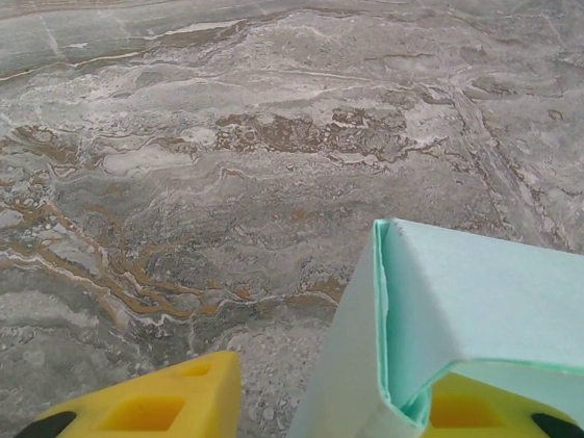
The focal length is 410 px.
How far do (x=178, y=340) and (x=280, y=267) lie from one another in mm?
52

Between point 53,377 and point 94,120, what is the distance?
0.120 metres

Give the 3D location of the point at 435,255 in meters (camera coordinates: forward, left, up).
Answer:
(0.080, -0.028, -0.007)

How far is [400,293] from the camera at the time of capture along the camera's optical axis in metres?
0.076

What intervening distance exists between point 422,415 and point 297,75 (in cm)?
22.9

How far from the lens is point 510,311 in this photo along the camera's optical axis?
66mm

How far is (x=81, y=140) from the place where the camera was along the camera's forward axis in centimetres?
18.9

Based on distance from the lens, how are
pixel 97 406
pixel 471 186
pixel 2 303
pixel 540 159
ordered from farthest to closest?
pixel 540 159 → pixel 471 186 → pixel 2 303 → pixel 97 406

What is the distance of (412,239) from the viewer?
0.084m

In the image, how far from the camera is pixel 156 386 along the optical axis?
72 millimetres

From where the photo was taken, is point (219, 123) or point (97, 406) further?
point (219, 123)

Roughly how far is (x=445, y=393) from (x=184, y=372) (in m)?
0.048

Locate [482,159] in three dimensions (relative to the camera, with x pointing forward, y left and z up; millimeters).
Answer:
(254, -119, 37)

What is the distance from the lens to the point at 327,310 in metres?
0.173

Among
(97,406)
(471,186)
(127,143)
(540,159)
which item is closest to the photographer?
(97,406)

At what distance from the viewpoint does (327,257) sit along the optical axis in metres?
0.187

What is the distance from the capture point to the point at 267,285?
6.78 inches

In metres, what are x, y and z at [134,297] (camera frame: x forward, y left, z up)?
(0.156, 0.060, -0.030)

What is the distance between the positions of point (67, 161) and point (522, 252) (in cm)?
18.0

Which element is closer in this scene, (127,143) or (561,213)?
(127,143)

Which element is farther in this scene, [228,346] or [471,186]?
[471,186]

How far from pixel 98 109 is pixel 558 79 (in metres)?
0.354

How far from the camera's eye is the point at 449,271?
0.075 metres
